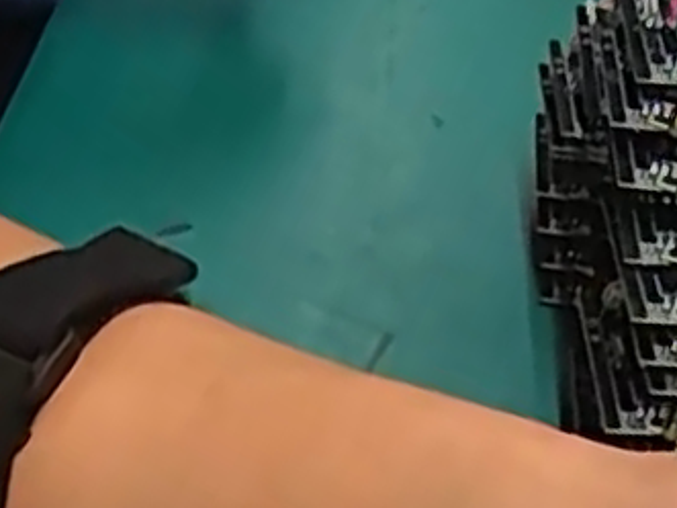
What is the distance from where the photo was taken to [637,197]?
26.9 centimetres

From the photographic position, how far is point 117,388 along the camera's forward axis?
20.0 cm

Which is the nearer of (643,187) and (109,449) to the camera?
(109,449)

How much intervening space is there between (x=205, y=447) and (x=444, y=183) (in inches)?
8.91

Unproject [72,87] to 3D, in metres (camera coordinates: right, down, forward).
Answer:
(-0.099, -0.063, 0.462)

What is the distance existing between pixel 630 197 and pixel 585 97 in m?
0.050

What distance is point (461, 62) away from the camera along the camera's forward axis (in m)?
0.412

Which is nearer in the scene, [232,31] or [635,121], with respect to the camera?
[635,121]

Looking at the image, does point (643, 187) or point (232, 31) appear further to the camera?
point (232, 31)

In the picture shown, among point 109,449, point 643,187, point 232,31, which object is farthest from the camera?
point 232,31

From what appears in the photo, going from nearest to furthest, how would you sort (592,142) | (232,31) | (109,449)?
(109,449) < (592,142) < (232,31)

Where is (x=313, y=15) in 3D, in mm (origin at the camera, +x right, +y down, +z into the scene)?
(-9, -85, 431)

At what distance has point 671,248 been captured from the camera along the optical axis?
0.265 meters

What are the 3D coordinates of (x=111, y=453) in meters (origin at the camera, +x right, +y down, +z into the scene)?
(-0.035, 0.031, 0.195)

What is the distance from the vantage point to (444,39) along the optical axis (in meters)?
0.427

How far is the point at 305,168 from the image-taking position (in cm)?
42.8

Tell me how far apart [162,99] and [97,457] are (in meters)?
0.271

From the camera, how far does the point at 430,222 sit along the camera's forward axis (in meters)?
0.406

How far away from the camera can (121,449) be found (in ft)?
0.638

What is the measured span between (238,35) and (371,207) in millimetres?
83

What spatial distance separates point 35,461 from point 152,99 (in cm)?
26.5

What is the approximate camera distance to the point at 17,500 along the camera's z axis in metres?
0.206

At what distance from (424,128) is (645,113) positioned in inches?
5.43
